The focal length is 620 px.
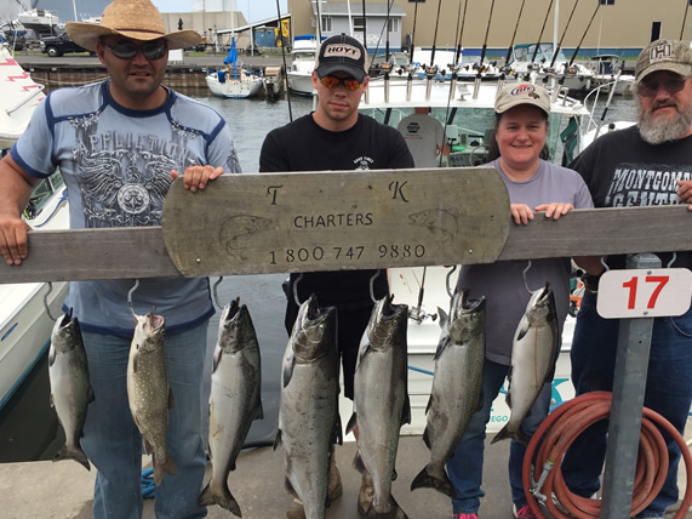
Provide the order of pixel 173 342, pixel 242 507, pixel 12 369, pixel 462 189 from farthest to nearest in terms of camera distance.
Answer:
pixel 12 369
pixel 242 507
pixel 173 342
pixel 462 189

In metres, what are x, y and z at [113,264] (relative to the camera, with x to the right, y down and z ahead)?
(-0.75, 0.02, 2.06)

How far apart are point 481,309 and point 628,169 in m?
1.04

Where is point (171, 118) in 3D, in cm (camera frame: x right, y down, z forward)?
(-67, -54, 244)

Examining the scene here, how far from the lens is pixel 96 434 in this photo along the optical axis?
2.54 metres

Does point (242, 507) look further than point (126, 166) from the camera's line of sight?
Yes

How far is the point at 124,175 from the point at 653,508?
2757 millimetres

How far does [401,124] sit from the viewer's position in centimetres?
721

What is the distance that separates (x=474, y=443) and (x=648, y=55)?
1907 mm

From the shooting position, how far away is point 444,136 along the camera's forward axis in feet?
23.4

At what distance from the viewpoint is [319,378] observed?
7.09 ft

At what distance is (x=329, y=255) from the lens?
6.87 feet

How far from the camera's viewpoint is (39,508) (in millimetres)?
3126

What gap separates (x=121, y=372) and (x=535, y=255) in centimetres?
166

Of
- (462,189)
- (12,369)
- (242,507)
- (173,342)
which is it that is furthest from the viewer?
(12,369)

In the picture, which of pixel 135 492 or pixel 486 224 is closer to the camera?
pixel 486 224

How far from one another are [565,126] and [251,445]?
18.4 ft

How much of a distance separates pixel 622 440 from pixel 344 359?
1.26 m

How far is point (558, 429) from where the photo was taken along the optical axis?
2.57m

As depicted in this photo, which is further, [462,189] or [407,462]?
[407,462]

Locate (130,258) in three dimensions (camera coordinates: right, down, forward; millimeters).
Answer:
(-699, -1, 2057)

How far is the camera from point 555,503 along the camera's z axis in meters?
2.99

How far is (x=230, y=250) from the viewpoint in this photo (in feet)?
6.73
